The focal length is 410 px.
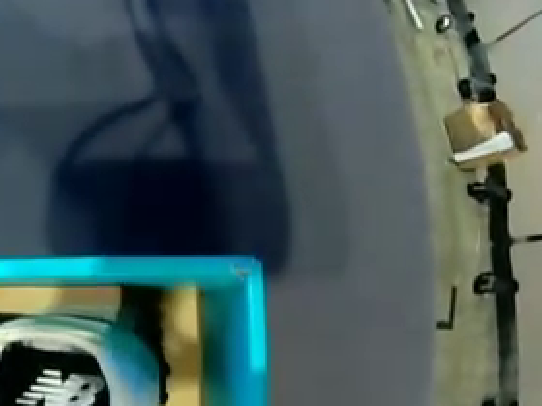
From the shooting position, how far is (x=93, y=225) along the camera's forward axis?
30.0 centimetres

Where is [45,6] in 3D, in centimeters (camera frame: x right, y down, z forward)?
(-20.1, -20.5, 32.7)

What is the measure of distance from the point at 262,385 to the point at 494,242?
5.012 ft

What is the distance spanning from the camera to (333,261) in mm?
359

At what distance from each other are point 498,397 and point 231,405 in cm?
163.1

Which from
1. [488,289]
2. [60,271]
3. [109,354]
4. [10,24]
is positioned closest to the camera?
[60,271]

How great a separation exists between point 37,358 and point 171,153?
0.19 metres

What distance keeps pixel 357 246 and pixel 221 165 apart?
0.14 meters

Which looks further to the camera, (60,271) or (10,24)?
(10,24)

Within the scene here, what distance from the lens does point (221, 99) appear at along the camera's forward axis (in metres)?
0.36

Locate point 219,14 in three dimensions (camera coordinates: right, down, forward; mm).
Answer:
(-39, -190, 379)

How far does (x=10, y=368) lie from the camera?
21.8cm

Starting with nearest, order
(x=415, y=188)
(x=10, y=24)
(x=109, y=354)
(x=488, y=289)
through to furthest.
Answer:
(x=109, y=354), (x=10, y=24), (x=415, y=188), (x=488, y=289)

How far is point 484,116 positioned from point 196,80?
1300mm

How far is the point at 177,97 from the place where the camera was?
1.132ft

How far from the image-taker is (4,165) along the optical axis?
28.6 centimetres

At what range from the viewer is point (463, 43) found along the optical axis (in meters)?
1.66

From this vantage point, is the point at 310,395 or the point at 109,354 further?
the point at 310,395

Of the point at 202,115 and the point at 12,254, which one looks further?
the point at 202,115

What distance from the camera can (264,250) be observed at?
0.34 meters

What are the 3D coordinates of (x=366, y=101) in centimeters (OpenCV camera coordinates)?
(10.2, -10.5, 40.9)

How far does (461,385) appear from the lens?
1.31 m

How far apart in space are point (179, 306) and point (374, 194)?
0.692 feet
